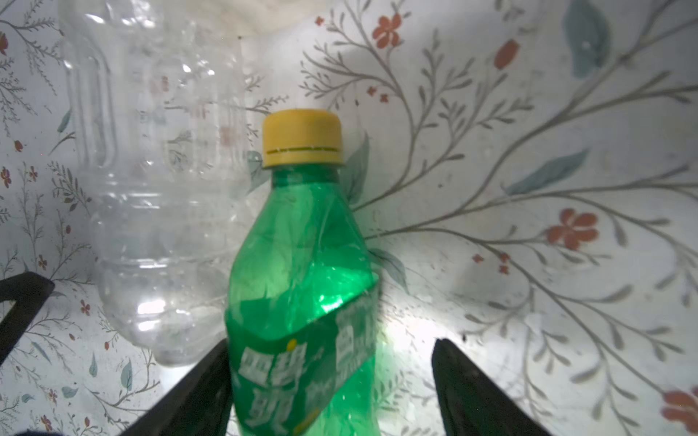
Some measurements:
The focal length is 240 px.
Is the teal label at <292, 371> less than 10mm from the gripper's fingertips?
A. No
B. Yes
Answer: A.
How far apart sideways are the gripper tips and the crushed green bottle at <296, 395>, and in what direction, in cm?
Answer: 1.1cm to the left
